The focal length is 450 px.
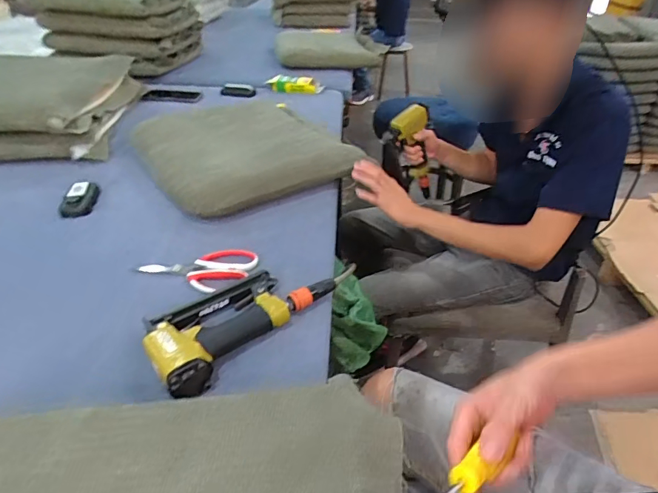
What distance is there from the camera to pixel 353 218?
1282mm

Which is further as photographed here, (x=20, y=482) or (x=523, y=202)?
(x=523, y=202)

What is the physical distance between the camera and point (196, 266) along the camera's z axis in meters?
0.707

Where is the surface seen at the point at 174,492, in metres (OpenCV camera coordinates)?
(-0.126, 0.203, 0.381)

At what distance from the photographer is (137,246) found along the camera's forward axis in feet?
2.522

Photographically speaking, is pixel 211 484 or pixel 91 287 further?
pixel 91 287

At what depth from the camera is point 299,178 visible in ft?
2.827

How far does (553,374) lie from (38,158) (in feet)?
3.511

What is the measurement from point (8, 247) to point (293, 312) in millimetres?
499

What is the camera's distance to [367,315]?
863 millimetres

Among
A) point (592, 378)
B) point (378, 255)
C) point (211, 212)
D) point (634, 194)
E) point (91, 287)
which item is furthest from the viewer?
point (634, 194)

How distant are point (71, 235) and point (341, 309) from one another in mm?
490

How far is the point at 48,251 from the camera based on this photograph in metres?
0.757

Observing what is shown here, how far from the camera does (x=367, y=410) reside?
1.462ft

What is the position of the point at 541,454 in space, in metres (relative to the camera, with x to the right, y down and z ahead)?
(0.256, 0.251, 0.518)

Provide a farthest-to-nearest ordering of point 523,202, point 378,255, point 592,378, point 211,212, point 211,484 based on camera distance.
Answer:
point 378,255 > point 523,202 > point 211,212 > point 592,378 > point 211,484

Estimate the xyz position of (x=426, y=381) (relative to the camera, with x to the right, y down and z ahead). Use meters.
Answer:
(0.143, 0.199, 0.645)

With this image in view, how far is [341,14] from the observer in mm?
2368

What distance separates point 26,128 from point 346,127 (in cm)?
195.0

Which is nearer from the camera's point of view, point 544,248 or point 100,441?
point 100,441

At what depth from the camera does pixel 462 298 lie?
1032 mm

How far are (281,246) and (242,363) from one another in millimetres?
246

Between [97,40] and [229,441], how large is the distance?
4.973ft
